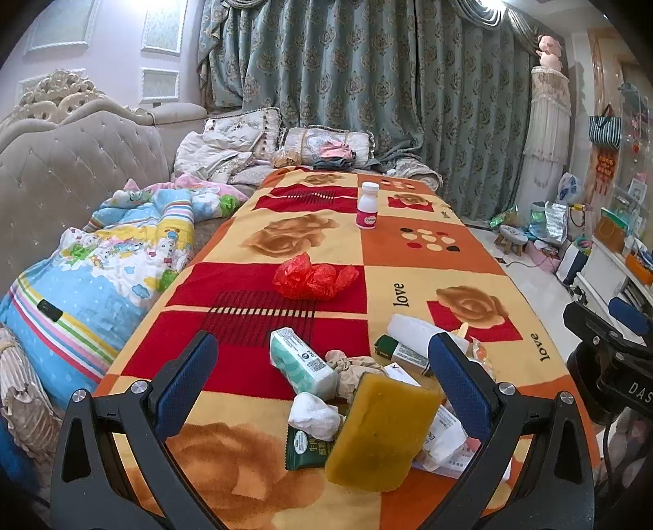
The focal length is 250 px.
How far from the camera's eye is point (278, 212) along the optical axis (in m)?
0.627

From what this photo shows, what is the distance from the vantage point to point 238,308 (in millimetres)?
340

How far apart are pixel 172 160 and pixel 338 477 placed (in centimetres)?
180.3

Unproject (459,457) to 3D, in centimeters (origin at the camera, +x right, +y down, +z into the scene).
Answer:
(12.2, 17.0, 15.1)

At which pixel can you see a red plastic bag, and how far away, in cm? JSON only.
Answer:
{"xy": [312, 279], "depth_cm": 34.1}

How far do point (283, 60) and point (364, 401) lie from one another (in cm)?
218.0

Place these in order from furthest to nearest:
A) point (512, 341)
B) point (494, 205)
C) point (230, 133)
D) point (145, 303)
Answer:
point (494, 205) > point (230, 133) > point (145, 303) > point (512, 341)

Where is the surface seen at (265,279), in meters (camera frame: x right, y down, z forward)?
(-0.094, 0.022, 0.401)

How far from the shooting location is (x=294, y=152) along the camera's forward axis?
1468mm

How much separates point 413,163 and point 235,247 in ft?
4.559

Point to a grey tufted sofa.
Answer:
(74, 171)

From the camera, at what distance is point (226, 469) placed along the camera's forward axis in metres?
0.157

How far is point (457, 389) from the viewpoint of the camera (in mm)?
78

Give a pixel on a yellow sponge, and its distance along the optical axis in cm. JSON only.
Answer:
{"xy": [382, 432], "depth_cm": 14.5}

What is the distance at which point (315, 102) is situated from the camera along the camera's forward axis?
1643 mm

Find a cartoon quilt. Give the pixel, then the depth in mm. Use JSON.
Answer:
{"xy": [118, 253], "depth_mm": 584}

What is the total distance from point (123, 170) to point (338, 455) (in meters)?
1.392

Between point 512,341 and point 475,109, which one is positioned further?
point 475,109

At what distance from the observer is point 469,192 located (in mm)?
2007

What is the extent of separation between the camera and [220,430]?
19.0 centimetres

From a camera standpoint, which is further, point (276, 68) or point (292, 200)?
point (276, 68)

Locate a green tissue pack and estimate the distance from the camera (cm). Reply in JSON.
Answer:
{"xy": [300, 363], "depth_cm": 21.1}

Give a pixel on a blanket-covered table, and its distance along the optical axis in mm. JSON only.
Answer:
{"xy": [425, 257], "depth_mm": 480}
